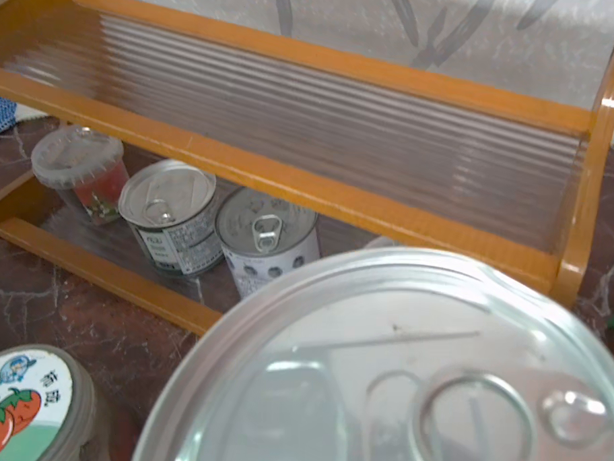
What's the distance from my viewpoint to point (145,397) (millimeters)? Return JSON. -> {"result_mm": 378}
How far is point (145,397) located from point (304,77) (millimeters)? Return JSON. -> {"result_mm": 255}
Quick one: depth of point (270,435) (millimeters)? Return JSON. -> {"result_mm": 73}
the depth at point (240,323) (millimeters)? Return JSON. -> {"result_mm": 88}
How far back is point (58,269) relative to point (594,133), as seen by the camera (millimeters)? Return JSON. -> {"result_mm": 246}
